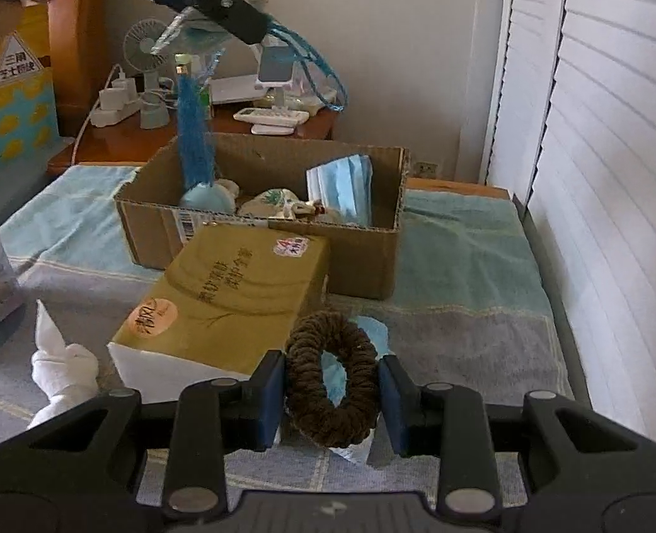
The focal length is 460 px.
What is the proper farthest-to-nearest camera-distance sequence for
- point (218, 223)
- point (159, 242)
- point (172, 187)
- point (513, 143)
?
point (513, 143) > point (172, 187) > point (159, 242) > point (218, 223)

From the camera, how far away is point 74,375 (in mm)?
248

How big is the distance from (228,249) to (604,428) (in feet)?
0.847

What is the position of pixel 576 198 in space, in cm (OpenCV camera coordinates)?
(20.6, -5.5, 34.8)

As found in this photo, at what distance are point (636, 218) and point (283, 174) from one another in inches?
12.28

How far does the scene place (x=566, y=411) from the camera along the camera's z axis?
80 mm

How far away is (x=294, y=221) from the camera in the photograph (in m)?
0.319

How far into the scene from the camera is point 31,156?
2.614 feet

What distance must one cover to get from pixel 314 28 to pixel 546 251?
29.09 inches

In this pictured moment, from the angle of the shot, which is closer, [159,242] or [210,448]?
[210,448]

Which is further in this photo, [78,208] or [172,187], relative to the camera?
[78,208]

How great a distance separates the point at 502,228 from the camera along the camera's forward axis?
1.422 ft

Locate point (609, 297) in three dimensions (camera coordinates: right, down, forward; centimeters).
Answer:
(18.6, 2.2, 27.2)

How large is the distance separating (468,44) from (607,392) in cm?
83.3

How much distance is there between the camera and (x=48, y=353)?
25.3 centimetres

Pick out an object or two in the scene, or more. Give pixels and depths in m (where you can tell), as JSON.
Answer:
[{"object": "brown scrunchie", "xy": [328, 372]}, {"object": "towel", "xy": [469, 278], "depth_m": 0.363}]

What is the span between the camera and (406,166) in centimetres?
38.1

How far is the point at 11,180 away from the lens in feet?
2.360
